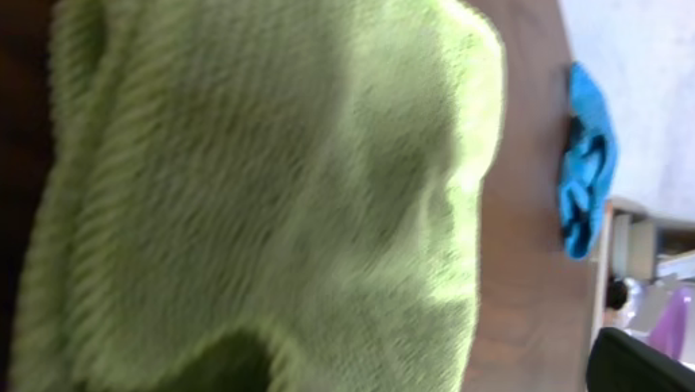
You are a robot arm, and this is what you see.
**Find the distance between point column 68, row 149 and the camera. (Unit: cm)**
The camera is separated from point column 68, row 149 by 7.6 centimetres.

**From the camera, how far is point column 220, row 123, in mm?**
From the viewpoint of this photo, point column 220, row 123 is 86 millimetres away.

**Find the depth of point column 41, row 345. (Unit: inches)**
Relative to the camera, point column 41, row 345 sits at a depth of 2.8 inches.

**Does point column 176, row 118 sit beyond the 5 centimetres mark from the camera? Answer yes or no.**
yes

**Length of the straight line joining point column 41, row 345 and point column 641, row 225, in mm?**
Point column 41, row 345 and point column 641, row 225 are 1333 millimetres apart.

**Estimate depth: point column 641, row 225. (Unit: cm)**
Point column 641, row 225 appears at a camera distance of 111.0 centimetres.

